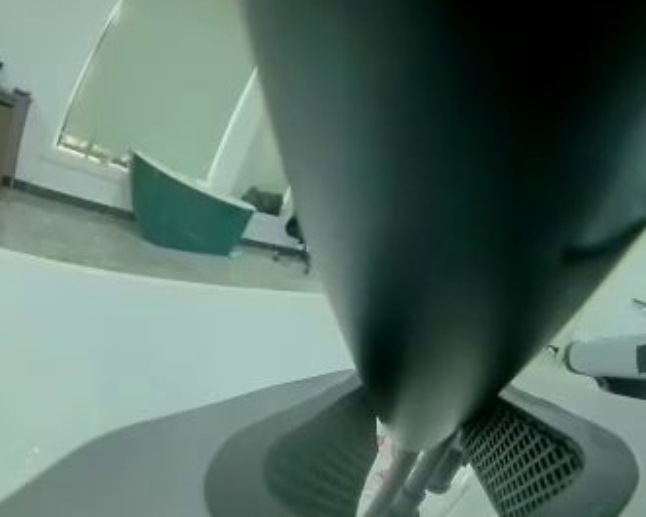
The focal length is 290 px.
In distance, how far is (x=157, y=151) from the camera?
9.117ft

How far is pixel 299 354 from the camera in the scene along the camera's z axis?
3.372 ft

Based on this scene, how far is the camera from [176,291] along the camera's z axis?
732mm

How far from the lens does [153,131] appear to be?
8.774ft

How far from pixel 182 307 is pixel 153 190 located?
6.566ft

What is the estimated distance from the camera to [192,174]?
10.130 ft

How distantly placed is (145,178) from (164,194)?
0.659 ft

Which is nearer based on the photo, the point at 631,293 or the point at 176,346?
the point at 176,346

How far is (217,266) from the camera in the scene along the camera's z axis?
2.604m

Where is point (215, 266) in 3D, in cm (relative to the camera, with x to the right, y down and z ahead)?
(-92.2, 7.6, 259.1)

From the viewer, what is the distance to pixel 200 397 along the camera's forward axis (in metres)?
0.835

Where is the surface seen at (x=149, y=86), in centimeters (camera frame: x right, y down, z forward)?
(-172.8, -152.9, 245.4)

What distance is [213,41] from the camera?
256.0 centimetres

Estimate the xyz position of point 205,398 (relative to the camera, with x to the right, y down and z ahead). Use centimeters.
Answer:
(-35.2, 40.9, 85.0)

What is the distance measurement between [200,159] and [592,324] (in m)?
4.897

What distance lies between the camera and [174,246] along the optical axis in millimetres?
2595

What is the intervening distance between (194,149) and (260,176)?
82.8 centimetres

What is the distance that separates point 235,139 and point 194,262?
1.495 m

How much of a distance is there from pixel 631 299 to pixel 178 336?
163.18 inches

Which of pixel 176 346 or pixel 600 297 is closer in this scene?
pixel 176 346
